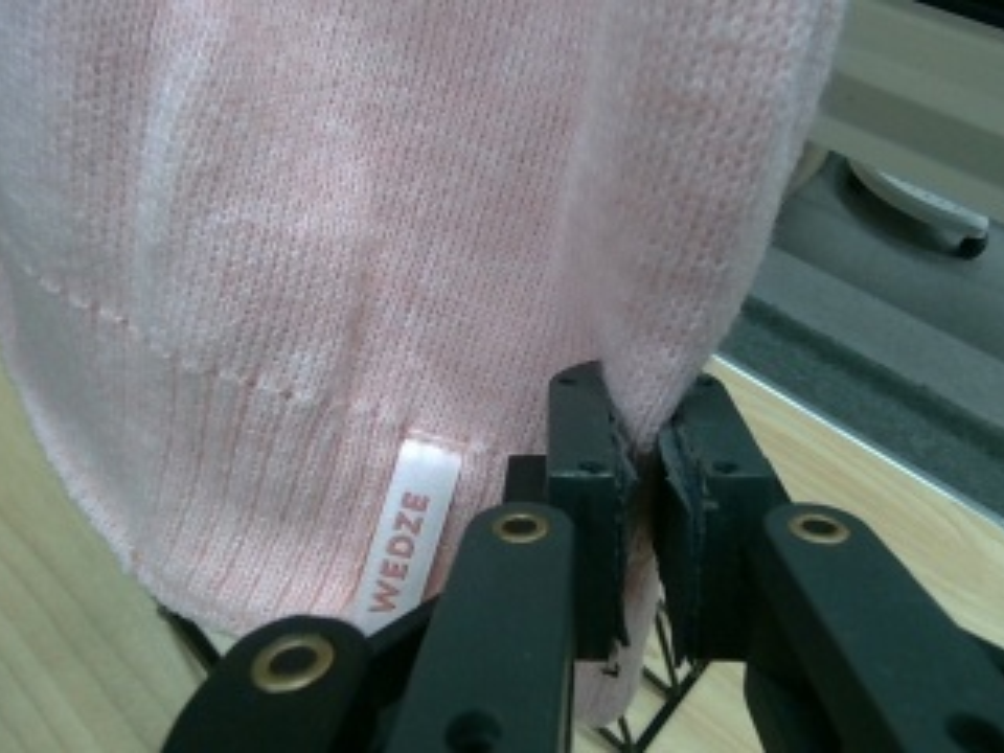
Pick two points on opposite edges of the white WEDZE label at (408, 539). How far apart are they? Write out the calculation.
Actual size ≈ 1.3 cm
Edge pixels: (378, 530), (435, 548)
Size in pixels = sqrt((435 - 378)^2 + (548 - 530)^2) = 60 px
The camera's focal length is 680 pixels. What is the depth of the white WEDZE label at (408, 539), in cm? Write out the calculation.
Distance = focal length * actual size / size in pixels = 680 * 1.3 / 60 = 14.7 cm
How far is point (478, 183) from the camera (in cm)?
11.9
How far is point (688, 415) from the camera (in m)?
0.09
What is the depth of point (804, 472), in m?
0.39
